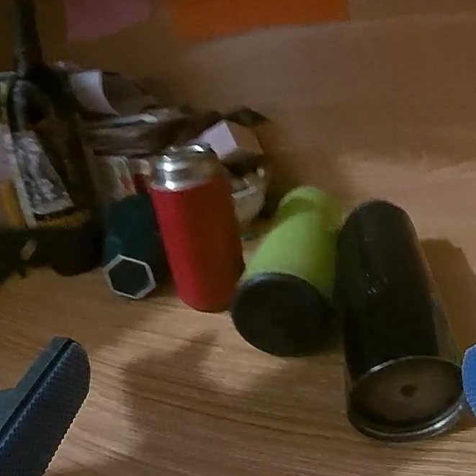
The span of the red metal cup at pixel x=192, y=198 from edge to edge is 0.061 m.
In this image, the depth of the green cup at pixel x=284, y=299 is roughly 0.277 m.
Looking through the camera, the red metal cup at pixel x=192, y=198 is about 0.324 m away.
